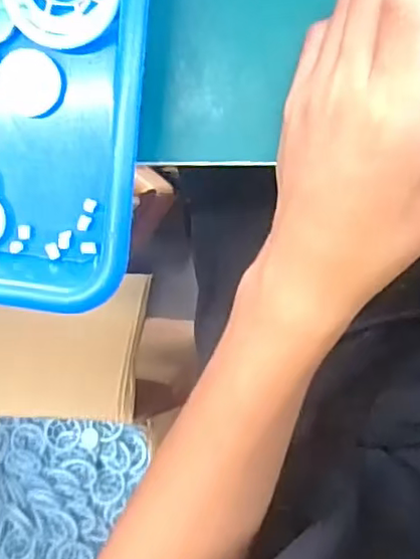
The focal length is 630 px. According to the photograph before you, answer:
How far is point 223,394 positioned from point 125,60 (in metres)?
0.162

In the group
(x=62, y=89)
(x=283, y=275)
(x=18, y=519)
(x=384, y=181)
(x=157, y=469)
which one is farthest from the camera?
(x=18, y=519)

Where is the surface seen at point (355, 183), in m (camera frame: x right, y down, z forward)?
(0.057, -0.038, 0.242)

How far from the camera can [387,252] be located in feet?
0.836

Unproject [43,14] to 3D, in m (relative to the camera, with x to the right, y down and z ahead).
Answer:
(-0.079, -0.126, 0.294)

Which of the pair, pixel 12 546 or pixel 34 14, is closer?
pixel 34 14

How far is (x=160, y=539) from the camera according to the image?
329 mm

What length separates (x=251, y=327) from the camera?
0.951ft

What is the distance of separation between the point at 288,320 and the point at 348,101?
96mm

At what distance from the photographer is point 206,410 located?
0.317m

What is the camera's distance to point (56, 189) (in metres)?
0.315

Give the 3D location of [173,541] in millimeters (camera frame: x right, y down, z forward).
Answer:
(-18, 131, 325)

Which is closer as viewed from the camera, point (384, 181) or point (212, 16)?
point (384, 181)

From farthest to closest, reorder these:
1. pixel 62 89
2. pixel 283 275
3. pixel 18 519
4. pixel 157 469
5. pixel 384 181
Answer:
pixel 18 519 → pixel 157 469 → pixel 62 89 → pixel 283 275 → pixel 384 181

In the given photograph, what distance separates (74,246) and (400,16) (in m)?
0.185

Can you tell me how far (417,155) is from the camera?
0.231 metres

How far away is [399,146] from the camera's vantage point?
0.230 meters

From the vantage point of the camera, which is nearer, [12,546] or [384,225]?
[384,225]

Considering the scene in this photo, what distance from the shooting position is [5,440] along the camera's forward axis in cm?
102.4

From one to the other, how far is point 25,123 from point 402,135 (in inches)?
7.33

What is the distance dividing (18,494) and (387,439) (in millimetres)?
797

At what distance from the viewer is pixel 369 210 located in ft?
0.802

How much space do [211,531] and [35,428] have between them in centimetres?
74.7
